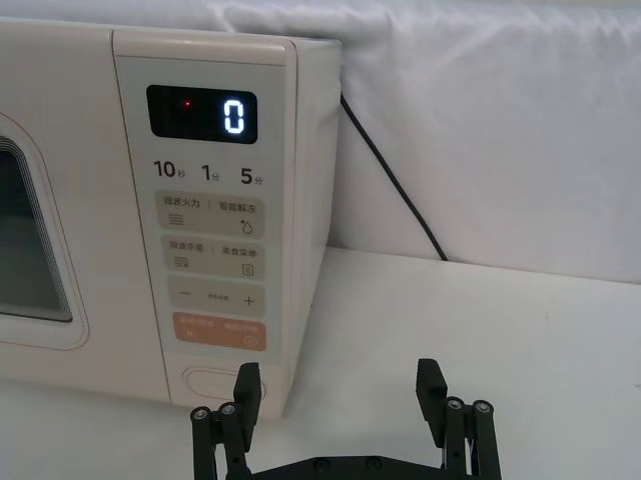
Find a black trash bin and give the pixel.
I can't answer that: there isn't a black trash bin in the photo.
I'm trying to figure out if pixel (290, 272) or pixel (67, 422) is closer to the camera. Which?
Pixel (290, 272)
